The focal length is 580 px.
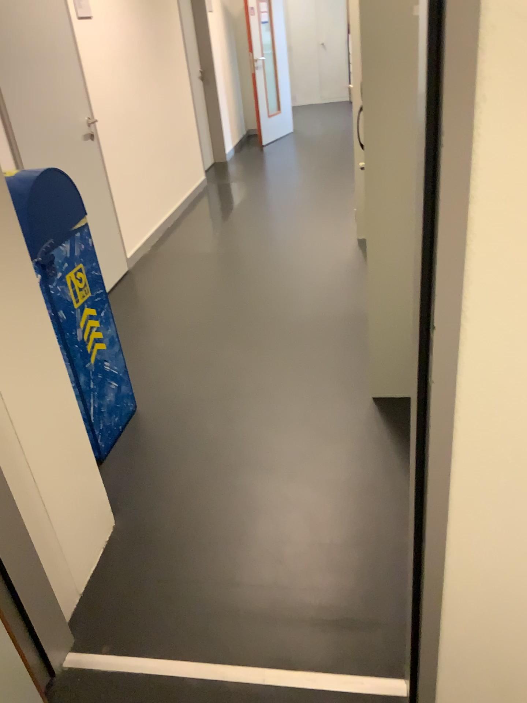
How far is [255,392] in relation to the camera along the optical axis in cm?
261

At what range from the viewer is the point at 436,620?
3.78ft

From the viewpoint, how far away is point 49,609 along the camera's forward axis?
59.4 inches

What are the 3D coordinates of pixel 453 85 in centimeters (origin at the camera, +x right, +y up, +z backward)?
(22, 29, -66)

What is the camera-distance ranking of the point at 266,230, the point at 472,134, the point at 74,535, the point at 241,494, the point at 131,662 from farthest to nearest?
the point at 266,230 > the point at 241,494 > the point at 74,535 > the point at 131,662 > the point at 472,134

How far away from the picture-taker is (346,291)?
3.46 m

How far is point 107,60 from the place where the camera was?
396 centimetres

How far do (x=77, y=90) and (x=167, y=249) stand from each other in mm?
1332

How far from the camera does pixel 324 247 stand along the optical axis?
13.5 feet

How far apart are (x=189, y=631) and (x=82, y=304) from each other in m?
1.20

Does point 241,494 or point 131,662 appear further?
point 241,494

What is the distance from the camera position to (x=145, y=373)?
2.85m

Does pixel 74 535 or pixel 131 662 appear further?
pixel 74 535

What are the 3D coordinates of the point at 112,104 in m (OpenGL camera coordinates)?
(-1.04, 1.66, -4.03)

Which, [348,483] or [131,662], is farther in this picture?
[348,483]

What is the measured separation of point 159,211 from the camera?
16.1 ft

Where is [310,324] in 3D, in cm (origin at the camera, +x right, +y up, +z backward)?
(26, 11, -313)

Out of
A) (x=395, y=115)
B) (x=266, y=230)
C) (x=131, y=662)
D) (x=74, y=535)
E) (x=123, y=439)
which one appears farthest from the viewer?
(x=266, y=230)

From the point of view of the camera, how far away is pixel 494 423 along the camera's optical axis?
89cm

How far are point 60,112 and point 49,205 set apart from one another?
1.63m

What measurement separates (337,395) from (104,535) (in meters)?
1.12

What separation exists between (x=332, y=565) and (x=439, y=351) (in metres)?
1.11

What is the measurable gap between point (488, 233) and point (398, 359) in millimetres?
1697
